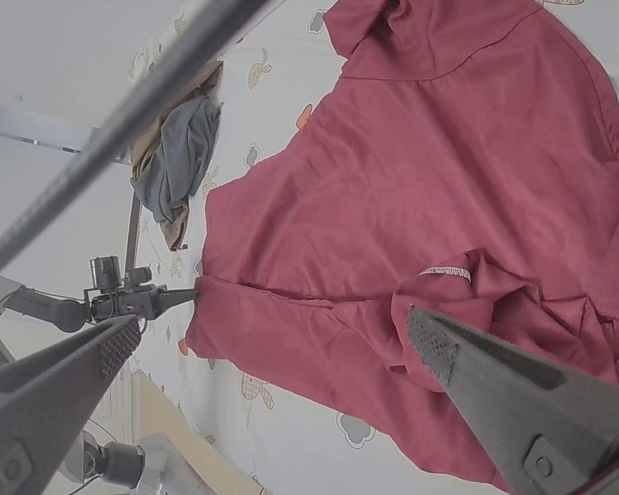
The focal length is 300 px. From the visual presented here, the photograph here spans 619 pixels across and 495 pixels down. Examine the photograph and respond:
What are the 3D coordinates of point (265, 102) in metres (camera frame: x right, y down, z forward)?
(-0.073, -0.246, 0.474)

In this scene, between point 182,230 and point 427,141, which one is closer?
point 427,141

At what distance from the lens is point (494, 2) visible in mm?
174

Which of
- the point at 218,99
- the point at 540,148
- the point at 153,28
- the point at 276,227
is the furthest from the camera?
the point at 153,28

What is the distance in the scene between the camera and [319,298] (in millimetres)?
336

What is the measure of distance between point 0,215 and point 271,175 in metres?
3.22

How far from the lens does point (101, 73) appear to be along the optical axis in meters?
1.24

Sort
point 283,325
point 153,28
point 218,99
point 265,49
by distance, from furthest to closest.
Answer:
1. point 153,28
2. point 218,99
3. point 265,49
4. point 283,325

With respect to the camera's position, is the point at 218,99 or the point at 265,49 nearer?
the point at 265,49

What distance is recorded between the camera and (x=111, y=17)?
2.903ft

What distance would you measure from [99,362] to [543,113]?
25.7 cm

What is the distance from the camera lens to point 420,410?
0.738 feet

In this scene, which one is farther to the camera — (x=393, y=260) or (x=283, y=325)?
(x=283, y=325)

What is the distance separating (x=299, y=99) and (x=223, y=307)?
0.34 m

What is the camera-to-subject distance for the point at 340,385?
0.30 meters

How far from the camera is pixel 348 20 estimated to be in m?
0.25

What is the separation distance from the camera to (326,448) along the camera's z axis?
327 millimetres

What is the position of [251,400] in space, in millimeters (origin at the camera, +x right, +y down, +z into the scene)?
(-80, 232, 440)

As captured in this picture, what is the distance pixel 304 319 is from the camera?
34.0 cm

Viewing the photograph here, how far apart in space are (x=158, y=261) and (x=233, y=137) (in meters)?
0.52

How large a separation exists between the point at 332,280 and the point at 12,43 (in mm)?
1990

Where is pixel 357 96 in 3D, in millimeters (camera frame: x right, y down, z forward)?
(54, -154, 288)

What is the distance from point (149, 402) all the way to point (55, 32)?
2.79m
